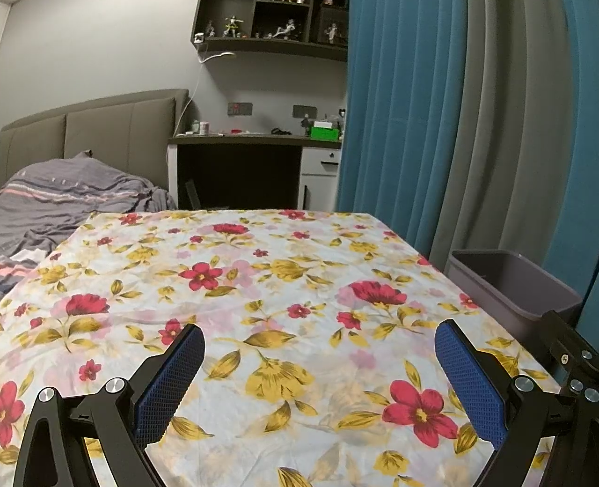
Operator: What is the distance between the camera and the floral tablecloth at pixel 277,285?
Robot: 41.2 cm
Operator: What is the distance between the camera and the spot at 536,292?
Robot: 43.5 cm
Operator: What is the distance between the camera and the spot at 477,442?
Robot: 17.2 cm
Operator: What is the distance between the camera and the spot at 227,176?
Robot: 167.0 cm
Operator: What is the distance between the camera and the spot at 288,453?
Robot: 17.9 cm
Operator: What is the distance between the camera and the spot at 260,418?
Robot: 20.9 cm
